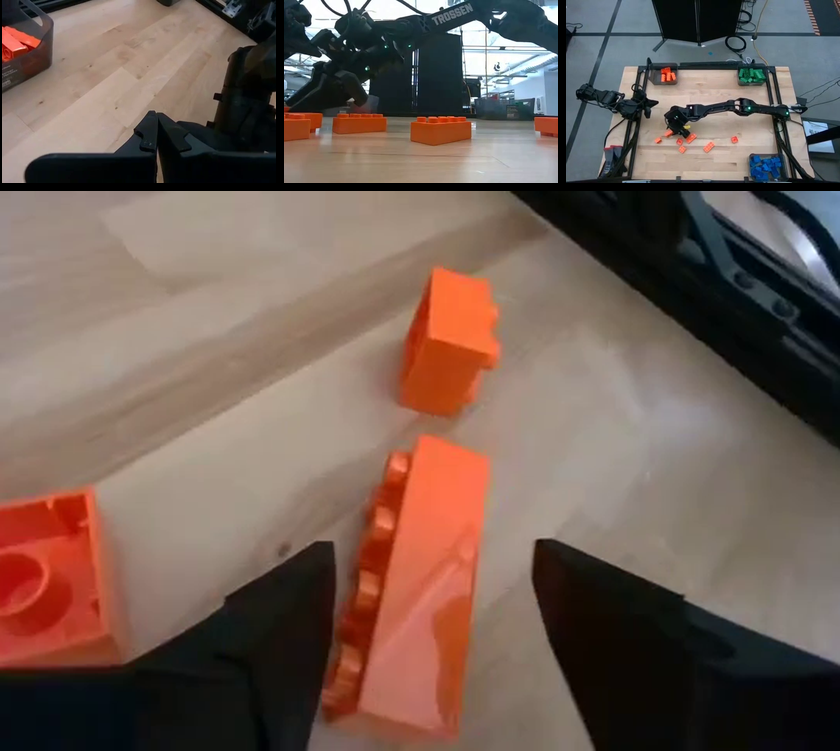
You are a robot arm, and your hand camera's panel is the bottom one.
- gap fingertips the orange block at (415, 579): 0.6 cm
